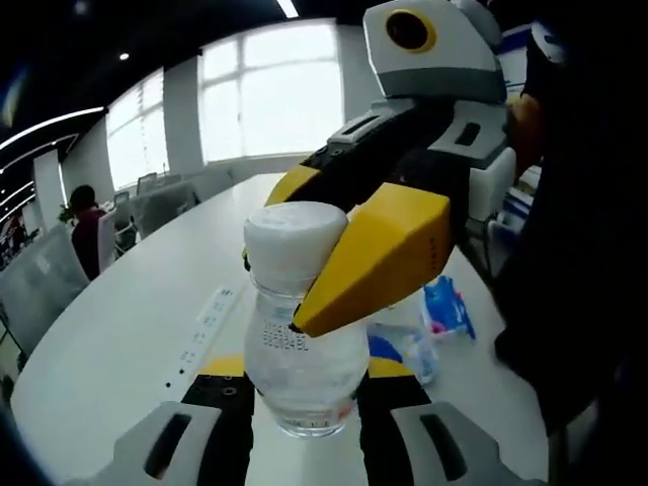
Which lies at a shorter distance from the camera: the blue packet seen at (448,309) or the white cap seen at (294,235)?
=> The white cap.
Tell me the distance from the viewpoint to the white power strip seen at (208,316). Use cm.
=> 36.7 cm.
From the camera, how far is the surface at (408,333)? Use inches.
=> 12.5 in.
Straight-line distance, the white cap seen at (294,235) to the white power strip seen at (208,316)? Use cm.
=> 39.5 cm.
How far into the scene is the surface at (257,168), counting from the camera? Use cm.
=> 251.1 cm.
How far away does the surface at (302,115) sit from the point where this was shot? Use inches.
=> 84.1 in.
